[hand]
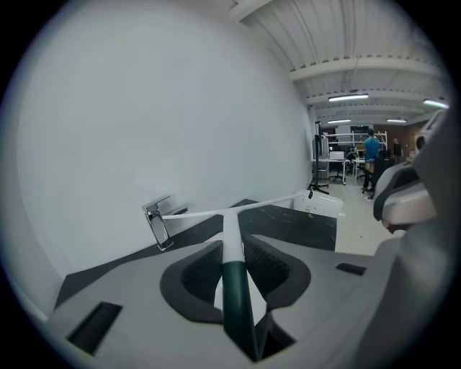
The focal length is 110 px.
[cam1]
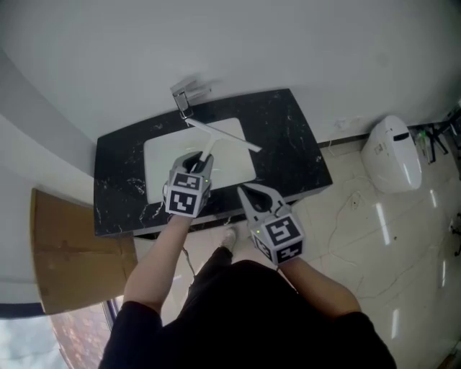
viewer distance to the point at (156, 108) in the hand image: 319 mm
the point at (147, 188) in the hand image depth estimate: 339 mm
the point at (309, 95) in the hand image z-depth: 2687 mm
